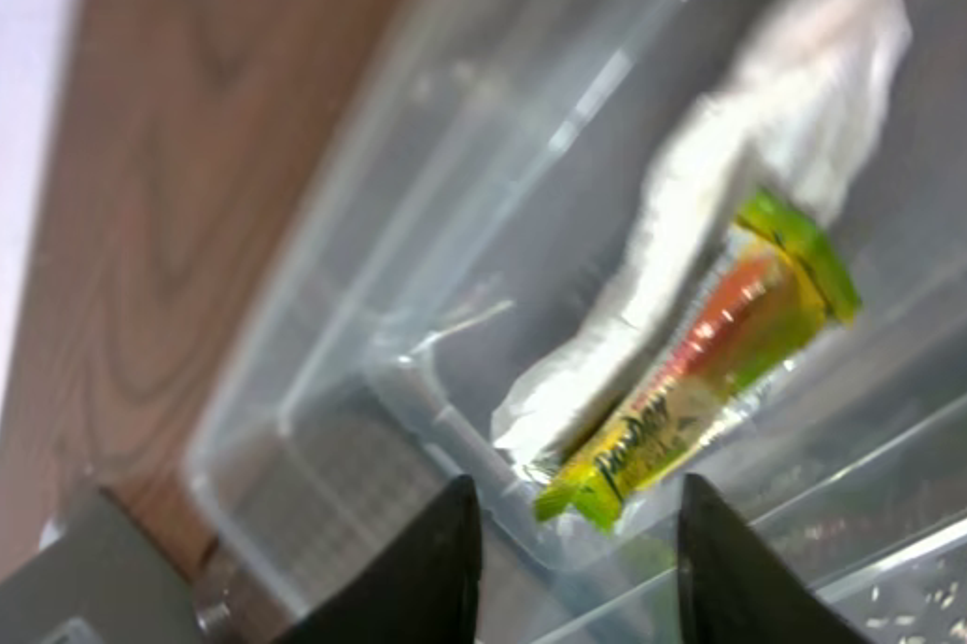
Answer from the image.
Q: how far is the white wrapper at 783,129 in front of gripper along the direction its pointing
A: 9.9 centimeters
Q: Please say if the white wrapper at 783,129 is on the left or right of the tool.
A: right
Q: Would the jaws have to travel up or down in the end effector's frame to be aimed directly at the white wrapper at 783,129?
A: up
